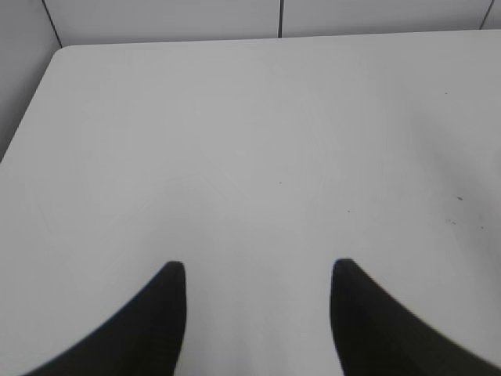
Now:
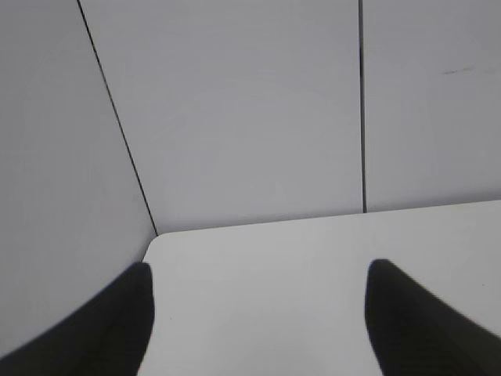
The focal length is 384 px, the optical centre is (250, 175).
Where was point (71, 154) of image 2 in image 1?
out of view
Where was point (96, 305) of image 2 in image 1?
on the gripper
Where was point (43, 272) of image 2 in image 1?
out of view
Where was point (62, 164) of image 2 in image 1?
out of view
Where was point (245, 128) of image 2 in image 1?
out of view
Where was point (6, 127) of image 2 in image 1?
out of view
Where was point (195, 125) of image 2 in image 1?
out of view
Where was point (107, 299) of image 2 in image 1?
on the gripper
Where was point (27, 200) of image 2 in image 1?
out of view
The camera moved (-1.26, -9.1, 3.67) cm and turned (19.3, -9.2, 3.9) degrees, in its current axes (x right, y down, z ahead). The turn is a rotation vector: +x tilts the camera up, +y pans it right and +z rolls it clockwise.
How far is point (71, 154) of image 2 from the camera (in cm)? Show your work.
Same point in image 1: out of view, so can't triangulate
Estimated depth ≈ 48.9 cm
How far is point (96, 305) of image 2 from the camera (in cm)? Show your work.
Same point in image 1: it moves with the camera, so can't triangulate
Estimated depth ≈ 9.1 cm
